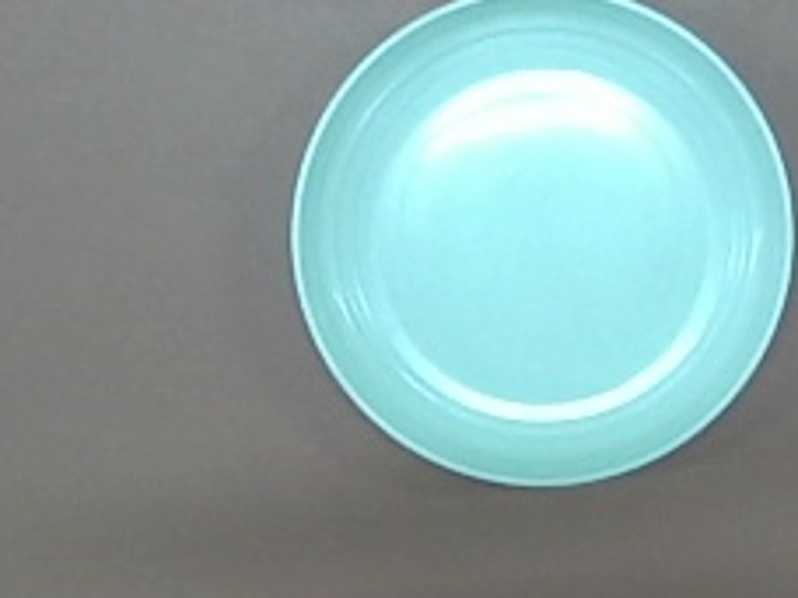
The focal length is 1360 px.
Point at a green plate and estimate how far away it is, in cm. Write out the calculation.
Position in the image: (544, 236)
Edge pixels: (366, 60), (718, 411)
Apparent size = √((718 − 366)² + (411 − 60)²) = 497 px
Physical size ≈ 19.6 cm
Depth = focal length × physical size / apparent size = 1360 × 19.6 / 497 = 53.6 cm
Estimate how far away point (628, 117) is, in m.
0.549
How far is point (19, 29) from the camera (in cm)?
54.8
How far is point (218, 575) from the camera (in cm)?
57.3
